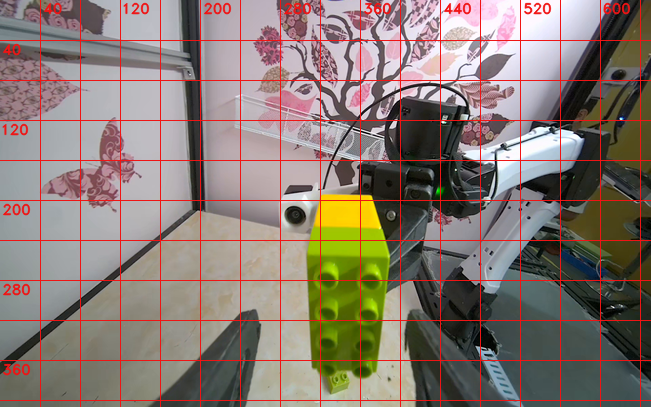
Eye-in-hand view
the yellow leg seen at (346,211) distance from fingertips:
49 mm
